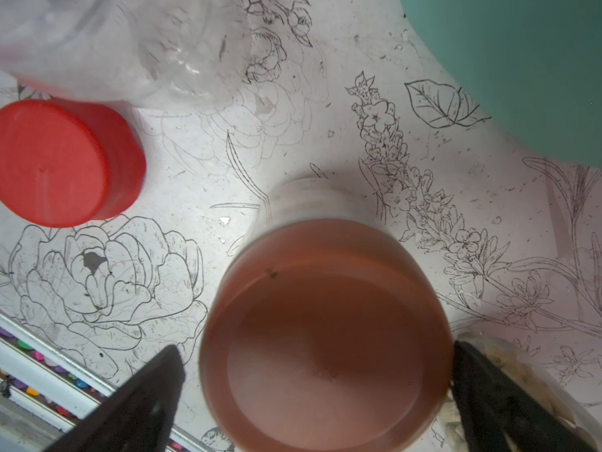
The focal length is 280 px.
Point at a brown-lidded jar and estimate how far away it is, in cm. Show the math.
Location: (326, 338)
Edges: (207, 318), (446, 318)
Size in pixels = 446 - 207 = 239 px
True size ≈ 7.2 cm
Distance = focal length * true size / size in pixels = 280 * 7.2 / 239 = 8.4 cm
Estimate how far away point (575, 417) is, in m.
0.147
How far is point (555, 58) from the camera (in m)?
0.103
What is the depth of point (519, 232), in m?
0.204
